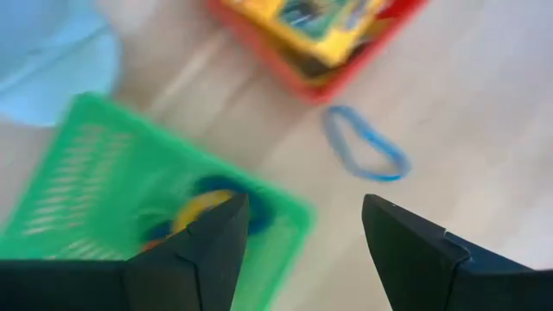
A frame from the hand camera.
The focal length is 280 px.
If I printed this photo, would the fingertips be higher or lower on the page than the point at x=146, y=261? The fingertips are higher in the photo.
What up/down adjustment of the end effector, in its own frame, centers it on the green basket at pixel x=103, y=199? Go 1.7 inches down.
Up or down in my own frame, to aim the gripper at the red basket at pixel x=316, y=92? Go up.
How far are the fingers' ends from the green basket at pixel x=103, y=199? 6.7 inches in a straight line.
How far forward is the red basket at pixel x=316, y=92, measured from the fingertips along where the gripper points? 2.8 inches along the approach axis.
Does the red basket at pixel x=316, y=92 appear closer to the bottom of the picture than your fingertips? No.
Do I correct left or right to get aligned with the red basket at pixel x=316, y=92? Hmm, right.
